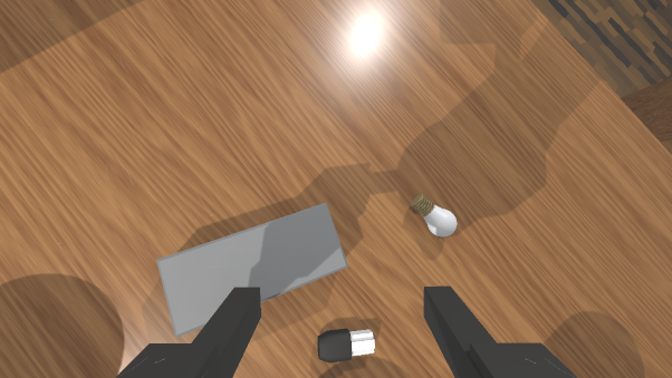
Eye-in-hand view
Counting only the direction the gripper points, the bulb is ahead of the jaw tips by 57 mm.
Centering the tool tip on the bulb calls for a sideways translation of 66 mm right.
Measured sideways from the fingers, the position of the block is 51 mm left.
From the end effector fingertips to the plug it is 47 mm.
Laterally, the spot at pixel 380,362 lies away from the gripper tips by 26 mm right.
